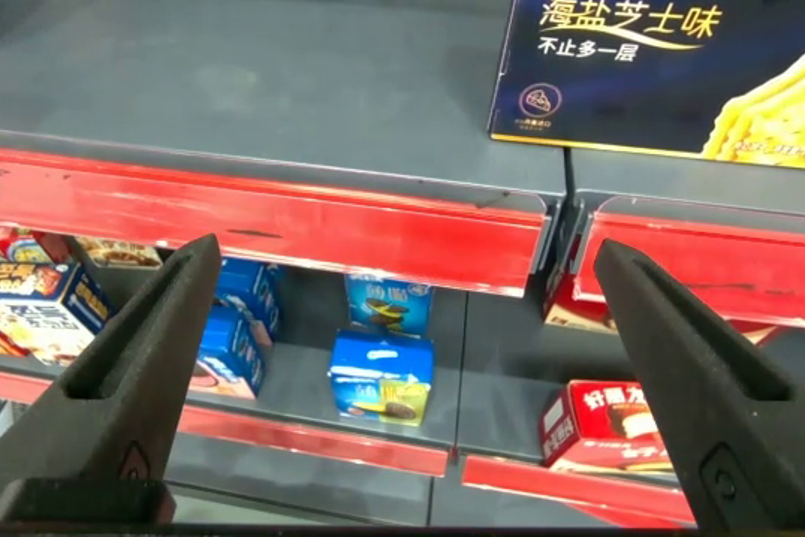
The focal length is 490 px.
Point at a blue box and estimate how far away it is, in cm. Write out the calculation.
Position in the image: (380, 371)
Endpoints: (330, 372), (429, 384)
Size in pixels = sqrt((429 - 330)^2 + (384 - 372)^2) = 100 px
True size ≈ 9.7 cm
Distance = focal length * true size / size in pixels = 490 * 9.7 / 100 = 47.5 cm
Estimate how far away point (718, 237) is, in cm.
19.7
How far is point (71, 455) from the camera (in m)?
0.067
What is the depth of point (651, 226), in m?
0.199
